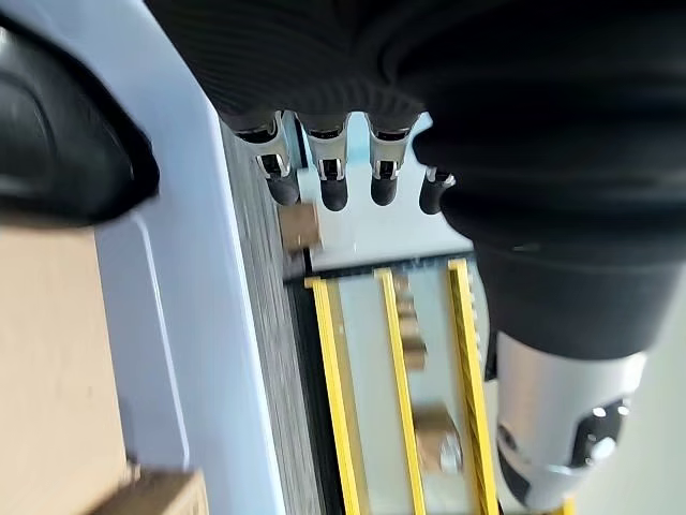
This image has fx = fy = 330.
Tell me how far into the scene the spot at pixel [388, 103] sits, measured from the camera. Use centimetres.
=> 8.1cm
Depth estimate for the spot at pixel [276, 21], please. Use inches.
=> 2.4in
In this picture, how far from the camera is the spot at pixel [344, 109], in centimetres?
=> 8.9cm
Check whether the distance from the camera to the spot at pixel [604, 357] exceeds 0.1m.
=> No
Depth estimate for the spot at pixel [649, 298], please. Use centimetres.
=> 5.6cm
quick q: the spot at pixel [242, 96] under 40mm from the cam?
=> No
